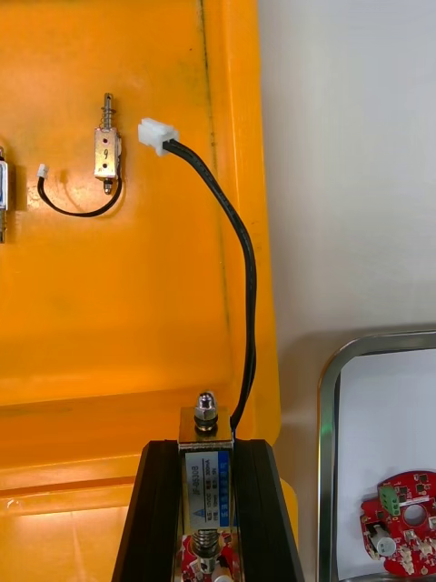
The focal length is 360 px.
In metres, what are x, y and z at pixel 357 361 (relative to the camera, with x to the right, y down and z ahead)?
(0.113, 0.061, 0.272)

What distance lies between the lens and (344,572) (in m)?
0.311

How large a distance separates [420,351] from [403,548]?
0.170 m

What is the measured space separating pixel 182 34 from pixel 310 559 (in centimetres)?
42.2

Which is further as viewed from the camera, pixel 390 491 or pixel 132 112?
pixel 390 491

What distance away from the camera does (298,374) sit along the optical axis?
27.5cm

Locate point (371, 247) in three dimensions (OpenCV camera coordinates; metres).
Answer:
(0.117, -0.025, 0.258)

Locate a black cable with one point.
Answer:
(251, 275)

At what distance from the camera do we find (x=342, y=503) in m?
0.298

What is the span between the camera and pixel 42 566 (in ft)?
0.972

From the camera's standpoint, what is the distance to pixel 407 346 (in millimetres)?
245

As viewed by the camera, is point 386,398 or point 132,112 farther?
point 386,398

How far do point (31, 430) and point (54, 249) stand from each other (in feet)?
0.407

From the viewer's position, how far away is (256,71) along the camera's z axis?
0.554 feet

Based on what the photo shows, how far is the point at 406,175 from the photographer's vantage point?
0.249m

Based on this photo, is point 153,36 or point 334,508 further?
point 334,508

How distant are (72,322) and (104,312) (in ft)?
0.080

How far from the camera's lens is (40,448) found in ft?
0.723
